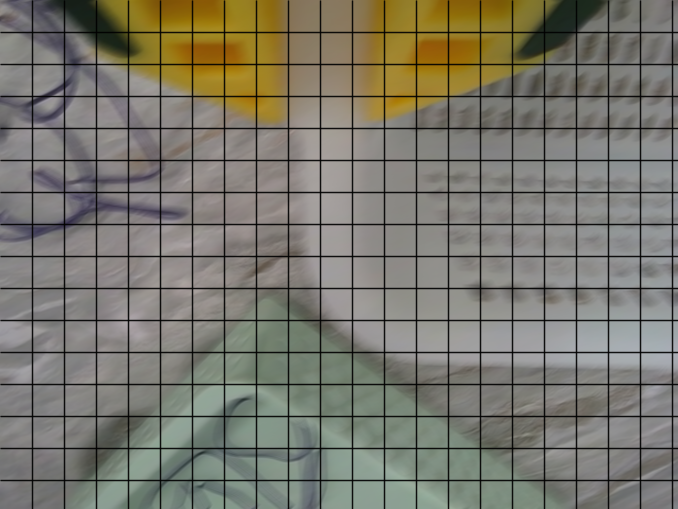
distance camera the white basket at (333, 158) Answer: 8.6 cm
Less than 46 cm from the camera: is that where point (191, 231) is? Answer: Yep
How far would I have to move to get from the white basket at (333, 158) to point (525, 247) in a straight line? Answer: 8.8 cm
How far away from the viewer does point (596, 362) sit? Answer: 11.7 cm
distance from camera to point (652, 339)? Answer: 11.7 cm
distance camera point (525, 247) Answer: 14.2 cm
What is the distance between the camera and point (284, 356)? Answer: 18.6 cm
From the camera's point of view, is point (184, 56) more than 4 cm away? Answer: Yep
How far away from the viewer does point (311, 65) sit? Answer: 7.6 cm
